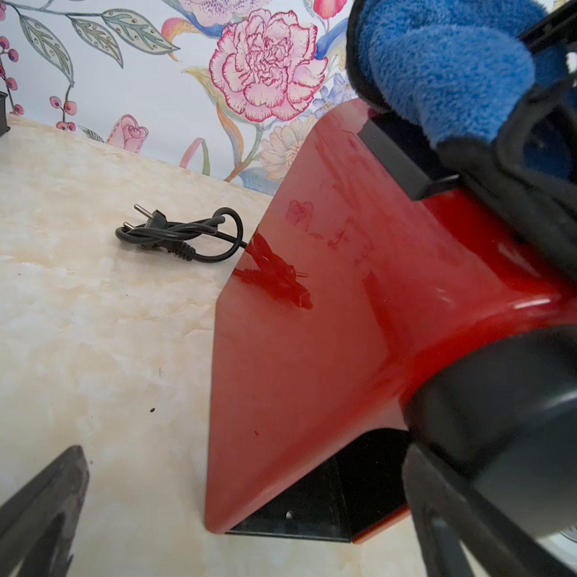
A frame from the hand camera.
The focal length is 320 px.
Query: Along the approach direction, how far must the gripper still advance to reach the red coffee machine located at [316, 325]? [centimetres] Number only.
Result: 5.7
Query: left/right distance from the fingertips to the red coffee machine located at [316, 325]
[centimetres] Number only. Positive means right.
Result: +3.0
Query: Where is the red coffee machine located at [316, 325] vertically relative to where my hand is pointing, in the wrist camera image? [centimetres] Number only. Use signs: + is down.
Result: -0.8
